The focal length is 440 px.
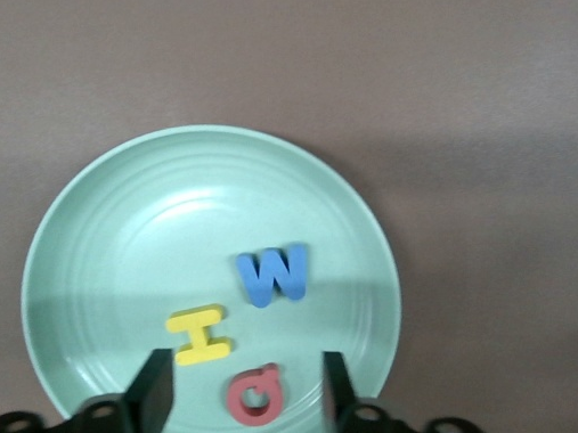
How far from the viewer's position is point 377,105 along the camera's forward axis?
0.800 feet

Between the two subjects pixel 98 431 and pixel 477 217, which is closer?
pixel 98 431

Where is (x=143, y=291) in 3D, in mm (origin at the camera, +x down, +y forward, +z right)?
(43, 249, -83)

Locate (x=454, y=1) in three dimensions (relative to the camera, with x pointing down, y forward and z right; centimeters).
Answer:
(-11.5, 23.8, 8.8)

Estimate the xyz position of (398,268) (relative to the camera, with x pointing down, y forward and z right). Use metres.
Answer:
(0.030, 0.258, 0.063)

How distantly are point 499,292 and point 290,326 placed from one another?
0.125m

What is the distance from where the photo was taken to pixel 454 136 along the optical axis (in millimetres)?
248

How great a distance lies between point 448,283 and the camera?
26.0 centimetres

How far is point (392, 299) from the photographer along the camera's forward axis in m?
0.232

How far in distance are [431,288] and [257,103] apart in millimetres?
146

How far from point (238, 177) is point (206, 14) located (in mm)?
88

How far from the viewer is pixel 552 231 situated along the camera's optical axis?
25.8 cm

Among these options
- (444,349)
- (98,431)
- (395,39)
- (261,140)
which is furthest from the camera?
(444,349)

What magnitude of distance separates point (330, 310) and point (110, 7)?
0.205 m

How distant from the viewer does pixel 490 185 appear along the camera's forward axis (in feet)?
0.829

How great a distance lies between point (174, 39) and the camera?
23.5cm

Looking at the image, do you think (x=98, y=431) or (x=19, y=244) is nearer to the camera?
(x=98, y=431)

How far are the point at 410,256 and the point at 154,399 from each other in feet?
0.552

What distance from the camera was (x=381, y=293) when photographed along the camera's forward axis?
236mm

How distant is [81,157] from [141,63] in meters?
0.062

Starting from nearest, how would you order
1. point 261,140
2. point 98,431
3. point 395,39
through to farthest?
point 98,431, point 261,140, point 395,39

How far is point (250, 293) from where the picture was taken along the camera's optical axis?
9.57 inches

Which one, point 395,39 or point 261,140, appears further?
point 395,39
